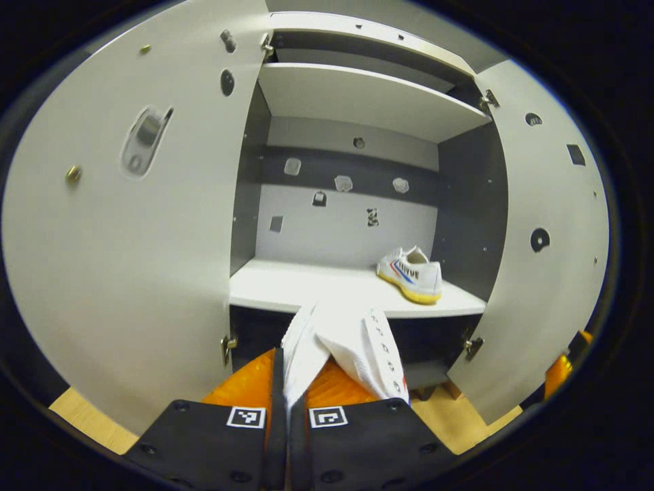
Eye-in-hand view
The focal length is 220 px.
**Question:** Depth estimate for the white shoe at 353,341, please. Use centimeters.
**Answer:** ~11.8 cm

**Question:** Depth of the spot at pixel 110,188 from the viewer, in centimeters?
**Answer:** ~6.3 cm

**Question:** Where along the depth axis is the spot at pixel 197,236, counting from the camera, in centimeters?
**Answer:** ~17.6 cm

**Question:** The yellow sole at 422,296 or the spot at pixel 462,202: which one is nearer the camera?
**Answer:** the yellow sole at 422,296

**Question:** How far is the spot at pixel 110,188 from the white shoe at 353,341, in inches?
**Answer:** ~6.5 in

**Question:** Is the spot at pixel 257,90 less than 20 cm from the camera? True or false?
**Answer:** false

